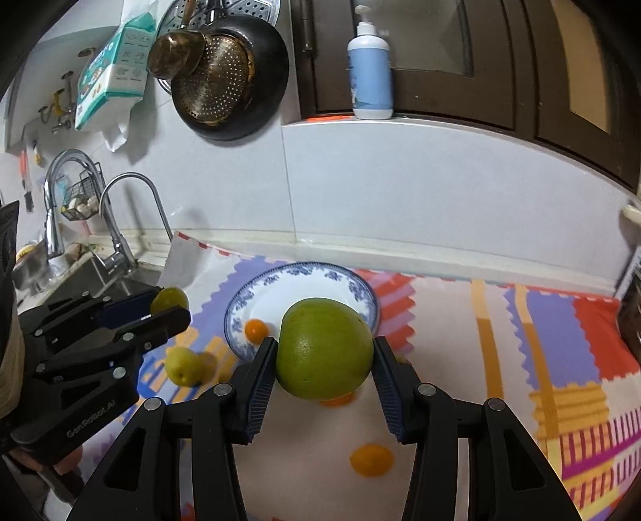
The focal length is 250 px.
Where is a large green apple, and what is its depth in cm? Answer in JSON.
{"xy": [325, 354], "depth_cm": 9.2}
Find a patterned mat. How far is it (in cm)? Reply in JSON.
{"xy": [501, 341], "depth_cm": 26.5}
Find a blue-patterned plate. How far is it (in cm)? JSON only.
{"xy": [362, 294], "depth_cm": 35.1}
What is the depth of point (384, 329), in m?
0.310
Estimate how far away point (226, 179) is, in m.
0.392
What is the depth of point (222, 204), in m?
0.427
